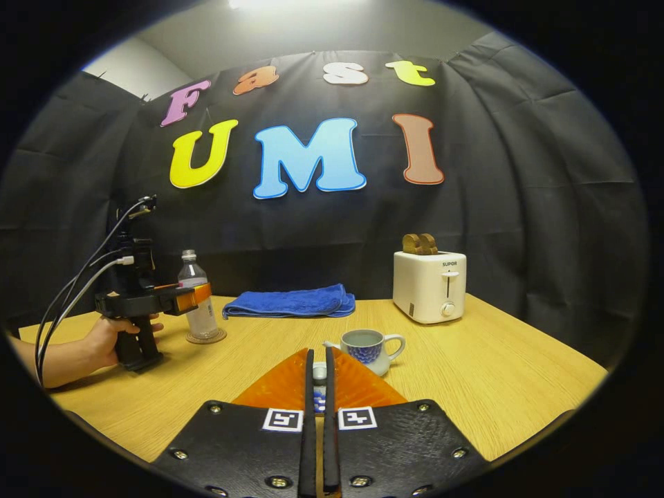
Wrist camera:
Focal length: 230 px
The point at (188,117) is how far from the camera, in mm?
The distance between the lens and the point at (188,117) is 669 mm.

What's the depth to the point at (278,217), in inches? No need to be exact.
Seen from the camera, the point at (278,217) lies at a depth of 26 in.

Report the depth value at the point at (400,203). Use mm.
Along the camera's viewing axis, the point at (400,203) is 662 mm out.

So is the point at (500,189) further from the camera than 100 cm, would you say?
nope

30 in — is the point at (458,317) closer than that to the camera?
yep

